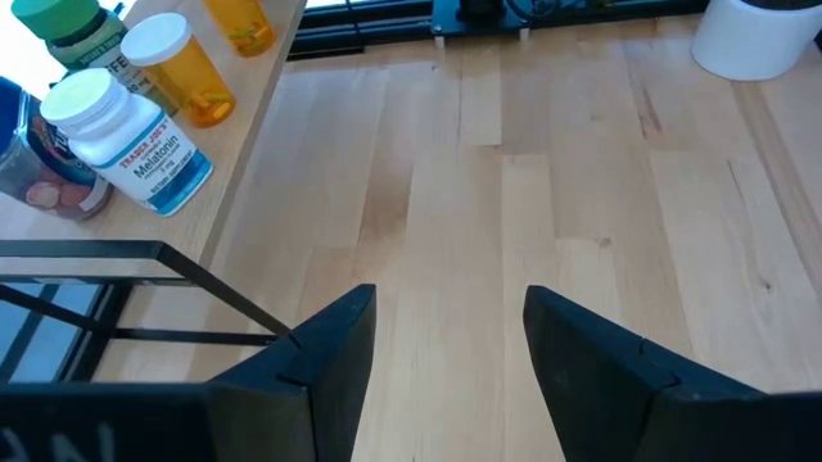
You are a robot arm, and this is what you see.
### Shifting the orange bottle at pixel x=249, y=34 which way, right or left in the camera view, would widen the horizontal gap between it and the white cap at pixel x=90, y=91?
Right.

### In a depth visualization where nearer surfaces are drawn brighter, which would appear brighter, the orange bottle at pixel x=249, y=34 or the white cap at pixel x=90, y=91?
The white cap.

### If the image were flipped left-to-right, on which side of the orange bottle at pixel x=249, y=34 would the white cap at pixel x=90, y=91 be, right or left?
Right.

